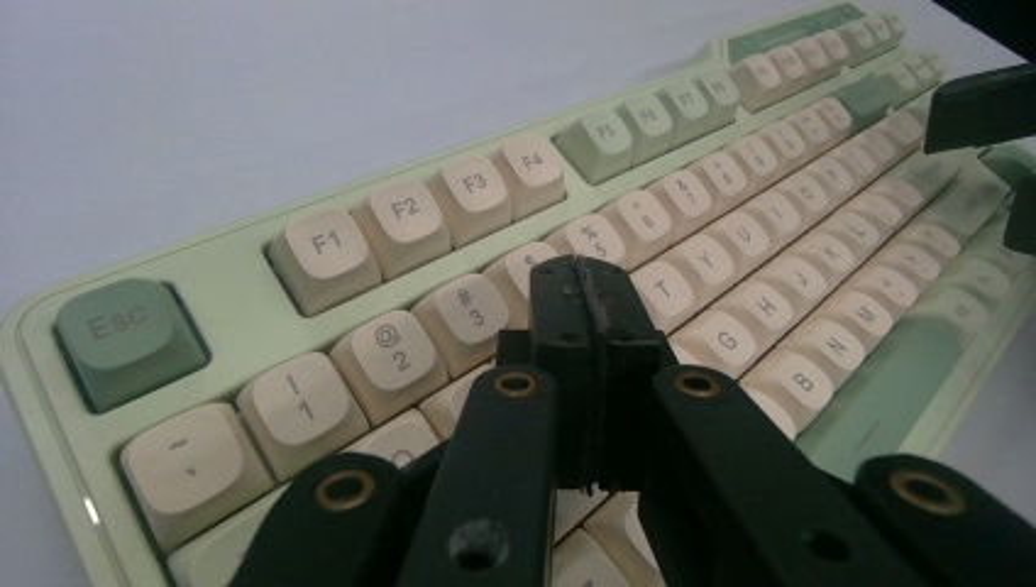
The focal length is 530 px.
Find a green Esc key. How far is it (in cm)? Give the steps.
Location: (135, 348)
Edge pixels: (104, 286), (152, 391)
Span in the image = sqrt((152 - 104)^2 + (391 - 286)^2) = 115 px
Physical span ≈ 1.9 cm
Depth = focal length * physical span / span in the image = 530 * 1.9 / 115 = 8.8 cm
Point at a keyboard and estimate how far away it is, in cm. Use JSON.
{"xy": [279, 346], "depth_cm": 10.3}
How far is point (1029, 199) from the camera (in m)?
0.138
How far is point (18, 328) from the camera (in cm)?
9.4
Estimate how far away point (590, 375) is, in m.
0.078
